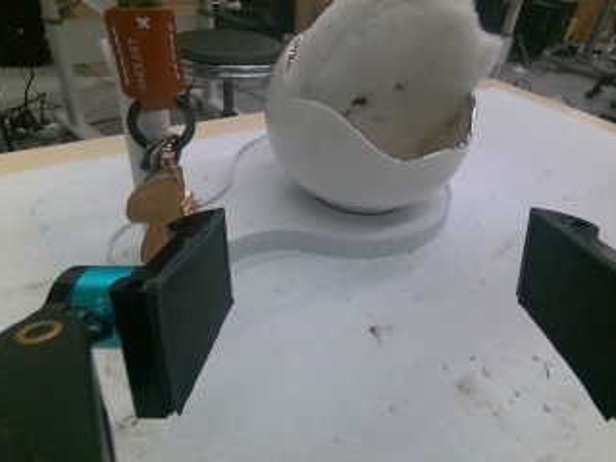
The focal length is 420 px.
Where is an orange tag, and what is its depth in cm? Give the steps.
Location: (143, 58)
Edge pixels: (119, 61), (178, 51)
Span in pixels = √((178 - 119)² + (61 - 51)²) = 60 px
True span ≈ 2.3 cm
Distance = focal length × true span / span in pixels = 420 × 2.3 / 60 = 16.1 cm
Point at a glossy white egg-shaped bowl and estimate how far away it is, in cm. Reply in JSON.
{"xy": [355, 160], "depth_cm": 23.3}
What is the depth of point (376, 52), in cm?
23.2
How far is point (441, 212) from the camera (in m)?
0.302
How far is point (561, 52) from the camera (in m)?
3.779
